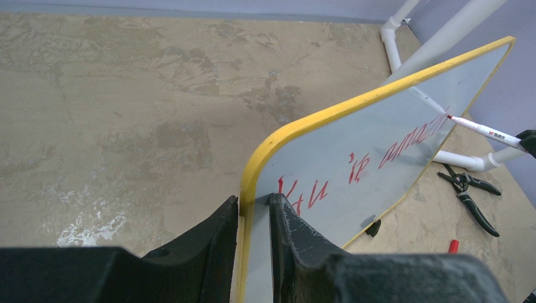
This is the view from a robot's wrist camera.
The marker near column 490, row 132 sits 28 cm from the gripper's fingertips.
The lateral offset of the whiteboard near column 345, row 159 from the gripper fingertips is 6 cm to the right.
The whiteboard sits 19 cm from the camera.
